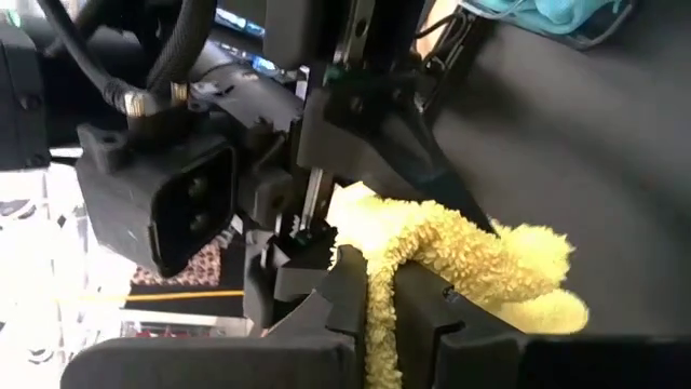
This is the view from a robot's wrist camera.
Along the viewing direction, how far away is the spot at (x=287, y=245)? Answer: Seen from the camera, the spot at (x=287, y=245) lies at a depth of 18 centimeters.
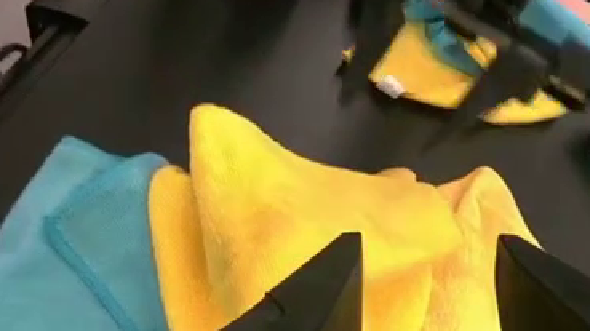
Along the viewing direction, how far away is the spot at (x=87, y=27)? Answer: Seen from the camera, the spot at (x=87, y=27) lies at a depth of 43 centimeters.
